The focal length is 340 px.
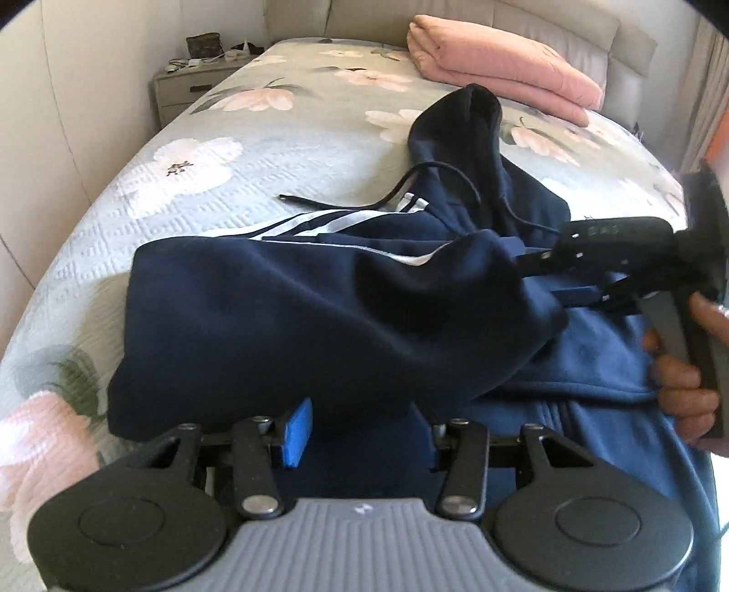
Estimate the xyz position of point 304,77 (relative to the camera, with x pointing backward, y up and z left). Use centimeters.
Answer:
(-65.1, 59.4, 14.5)

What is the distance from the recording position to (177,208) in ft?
1.06

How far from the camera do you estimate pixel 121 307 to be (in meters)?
0.24

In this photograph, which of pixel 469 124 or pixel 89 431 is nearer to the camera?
pixel 89 431

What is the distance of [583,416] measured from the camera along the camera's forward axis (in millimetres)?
231

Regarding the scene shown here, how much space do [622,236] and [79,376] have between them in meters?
0.41

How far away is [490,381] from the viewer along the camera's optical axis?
19.8cm

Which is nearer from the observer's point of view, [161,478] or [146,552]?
[146,552]

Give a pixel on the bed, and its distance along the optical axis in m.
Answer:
(192,191), 0.344 m

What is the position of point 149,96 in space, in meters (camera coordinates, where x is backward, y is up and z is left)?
(-1.029, 1.020, 0.967)

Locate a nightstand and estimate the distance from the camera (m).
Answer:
[192,87], 1.041 m

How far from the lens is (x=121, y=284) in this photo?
253 mm

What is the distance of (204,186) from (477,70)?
866mm

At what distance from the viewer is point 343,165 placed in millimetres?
407

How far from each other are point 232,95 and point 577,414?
78.2 centimetres

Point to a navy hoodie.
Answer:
[319,319]

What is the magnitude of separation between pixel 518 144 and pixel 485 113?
0.632ft

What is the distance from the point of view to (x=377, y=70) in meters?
0.76

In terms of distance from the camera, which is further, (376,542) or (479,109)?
(479,109)

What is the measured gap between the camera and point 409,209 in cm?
32.8
